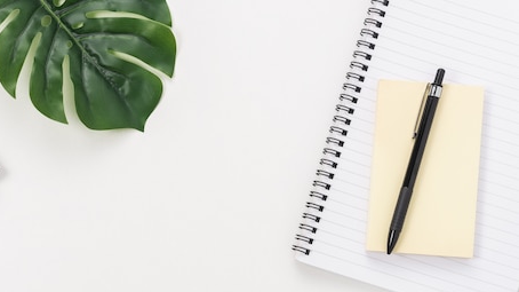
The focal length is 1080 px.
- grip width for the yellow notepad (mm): 77
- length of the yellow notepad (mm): 123
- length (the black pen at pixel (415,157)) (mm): 138
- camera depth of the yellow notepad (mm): 785
